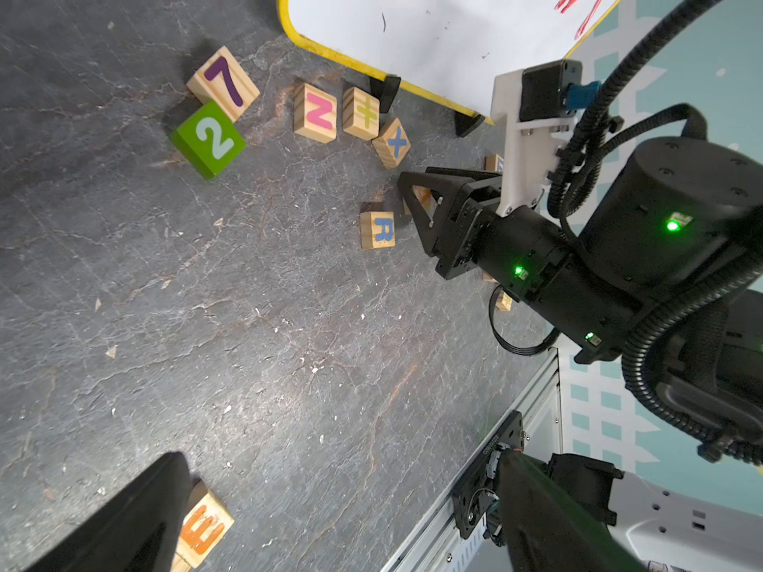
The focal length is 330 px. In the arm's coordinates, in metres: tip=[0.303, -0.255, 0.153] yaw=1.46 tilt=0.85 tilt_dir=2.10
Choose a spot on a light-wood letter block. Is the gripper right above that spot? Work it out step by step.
Light-wood letter block: pixel (315, 105)
Spot straight below the gripper: (184, 376)
Offset right in the picture ≈ 0.084 m
Offset up in the picture ≈ 0.172 m
Picture right, in the arm's axes = (cos(yaw), sin(yaw)) = (cos(1.46), sin(1.46)) = (0.111, 0.994)
Picture up, in the arm's axes = (-sin(yaw), cos(yaw)) = (-0.994, 0.111)
Move = offset right × picture right + offset up × picture up = 0.084 × (0.111, 0.994) + 0.172 × (-0.994, 0.111) = (-0.162, 0.103) m
Target = tip + move = (0.303, -0.255) + (-0.162, 0.103) = (0.141, -0.152) m
Distance to move = √((-0.162)² + 0.103²) = 0.192 m
Lined up (within 0.02 m)? 0.192 ≥ 0.02, so no
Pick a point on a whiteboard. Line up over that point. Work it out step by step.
Whiteboard: pixel (446, 44)
Spot straight below the gripper: (184, 376)
Offset right in the picture ≈ 0.186 m
Offset up in the picture ≈ 0.238 m
Picture right, in the arm's axes = (cos(yaw), sin(yaw)) = (cos(1.46), sin(1.46)) = (0.111, 0.994)
Picture up, in the arm's axes = (-sin(yaw), cos(yaw)) = (-0.994, 0.111)
Move = offset right × picture right + offset up × picture up = 0.186 × (0.111, 0.994) + 0.238 × (-0.994, 0.111) = (-0.216, 0.211) m
Target = tip + move = (0.303, -0.255) + (-0.216, 0.211) = (0.087, -0.044) m
Distance to move = √((-0.216)² + 0.211²) = 0.302 m
Lined up before the move (within 0.02 m)? 0.302 ≥ 0.02, so no
